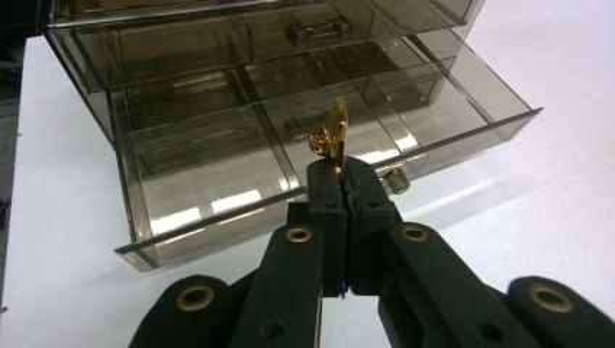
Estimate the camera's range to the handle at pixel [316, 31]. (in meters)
~0.163 meters
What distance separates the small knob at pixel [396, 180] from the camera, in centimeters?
~15.9 centimeters
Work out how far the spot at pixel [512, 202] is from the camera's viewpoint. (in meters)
~0.216 meters
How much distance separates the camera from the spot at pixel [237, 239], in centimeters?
~18.5 centimeters
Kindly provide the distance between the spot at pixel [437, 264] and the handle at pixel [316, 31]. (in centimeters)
~13.8 centimeters
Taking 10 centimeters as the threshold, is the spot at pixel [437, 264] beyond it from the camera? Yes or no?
no
